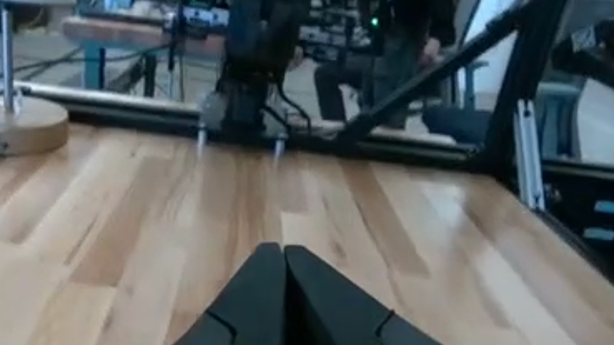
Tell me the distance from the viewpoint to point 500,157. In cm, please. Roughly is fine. ~70 centimeters
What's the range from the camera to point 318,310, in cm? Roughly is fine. ~8 centimeters
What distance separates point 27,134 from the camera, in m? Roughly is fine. ~0.48 meters
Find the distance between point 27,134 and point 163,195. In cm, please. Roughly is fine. ~16 centimeters
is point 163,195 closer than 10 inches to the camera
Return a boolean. false
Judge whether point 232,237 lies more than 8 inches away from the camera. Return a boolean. true
